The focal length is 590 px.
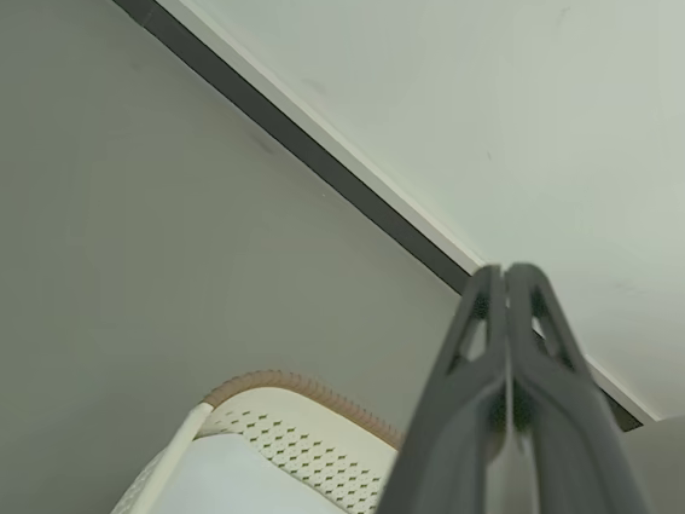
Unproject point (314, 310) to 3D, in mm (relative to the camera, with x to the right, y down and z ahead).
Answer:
(-28, 60, 710)

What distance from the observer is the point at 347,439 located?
496 millimetres

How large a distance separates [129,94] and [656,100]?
58.0cm

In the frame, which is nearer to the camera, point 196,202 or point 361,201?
point 196,202

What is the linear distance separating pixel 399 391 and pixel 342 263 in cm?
17.5

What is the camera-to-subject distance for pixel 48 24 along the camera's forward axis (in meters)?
0.68

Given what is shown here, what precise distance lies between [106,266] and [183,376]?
120mm

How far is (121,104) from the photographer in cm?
68.9

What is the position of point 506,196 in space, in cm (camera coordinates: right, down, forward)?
(21.3, -8.0, 74.8)

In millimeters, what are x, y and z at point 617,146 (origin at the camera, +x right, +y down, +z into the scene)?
(325, -132, 649)

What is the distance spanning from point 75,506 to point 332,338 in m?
0.30

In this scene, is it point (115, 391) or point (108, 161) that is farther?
point (108, 161)

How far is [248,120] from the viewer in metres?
0.79

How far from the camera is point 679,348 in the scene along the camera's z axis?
817mm

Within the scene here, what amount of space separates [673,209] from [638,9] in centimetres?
26.3

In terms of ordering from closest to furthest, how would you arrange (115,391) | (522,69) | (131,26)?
(115,391)
(522,69)
(131,26)

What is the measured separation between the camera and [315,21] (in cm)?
68.2

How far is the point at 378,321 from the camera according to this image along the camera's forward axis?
2.493ft

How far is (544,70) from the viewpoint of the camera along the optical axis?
0.62 meters

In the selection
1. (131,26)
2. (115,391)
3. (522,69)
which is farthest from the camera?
(131,26)

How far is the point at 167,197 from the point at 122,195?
0.04 metres

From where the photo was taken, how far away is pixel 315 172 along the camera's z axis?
0.82 metres

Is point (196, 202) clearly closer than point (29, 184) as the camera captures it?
No
